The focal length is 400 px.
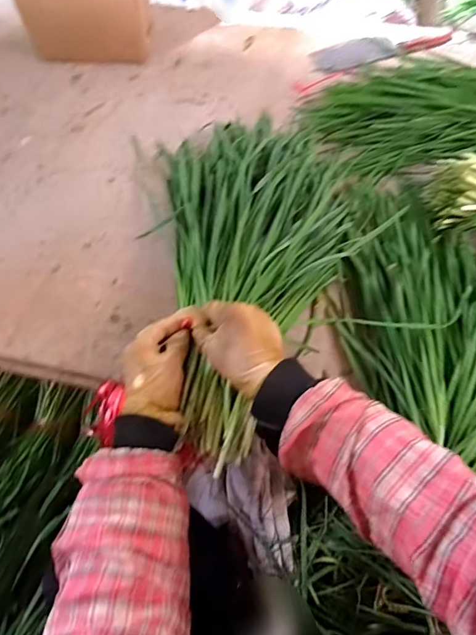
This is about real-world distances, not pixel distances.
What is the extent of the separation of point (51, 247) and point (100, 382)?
0.768ft

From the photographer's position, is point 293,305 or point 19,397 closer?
point 293,305

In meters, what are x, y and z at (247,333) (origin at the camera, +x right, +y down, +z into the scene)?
(0.009, 0.015, 0.385)

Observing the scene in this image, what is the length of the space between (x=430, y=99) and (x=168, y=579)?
29.82 inches

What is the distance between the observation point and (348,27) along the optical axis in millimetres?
1233

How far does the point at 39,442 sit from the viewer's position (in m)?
0.680

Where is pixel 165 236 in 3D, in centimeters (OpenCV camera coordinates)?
(-10.7, -11.9, 59.0)

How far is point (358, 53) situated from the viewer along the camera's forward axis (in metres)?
0.820

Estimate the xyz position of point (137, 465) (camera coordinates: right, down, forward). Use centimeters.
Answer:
(-8.9, 13.1, 35.4)

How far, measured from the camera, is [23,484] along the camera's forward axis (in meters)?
0.595

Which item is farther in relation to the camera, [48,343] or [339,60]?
[339,60]

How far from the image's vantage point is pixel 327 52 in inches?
32.64

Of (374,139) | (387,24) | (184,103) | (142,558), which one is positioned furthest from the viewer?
(387,24)

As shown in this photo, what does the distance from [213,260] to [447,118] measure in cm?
47.4

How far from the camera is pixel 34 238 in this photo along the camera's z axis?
60.8cm

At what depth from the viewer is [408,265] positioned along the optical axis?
1.774 ft

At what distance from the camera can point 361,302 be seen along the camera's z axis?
53.7 cm

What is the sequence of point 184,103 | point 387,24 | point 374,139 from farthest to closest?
1. point 387,24
2. point 184,103
3. point 374,139

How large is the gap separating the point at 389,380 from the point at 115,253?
0.413 meters

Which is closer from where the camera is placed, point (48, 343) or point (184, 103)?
point (48, 343)

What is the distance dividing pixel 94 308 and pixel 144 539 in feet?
1.029

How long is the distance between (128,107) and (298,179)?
410 mm

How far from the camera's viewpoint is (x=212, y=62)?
0.832 meters
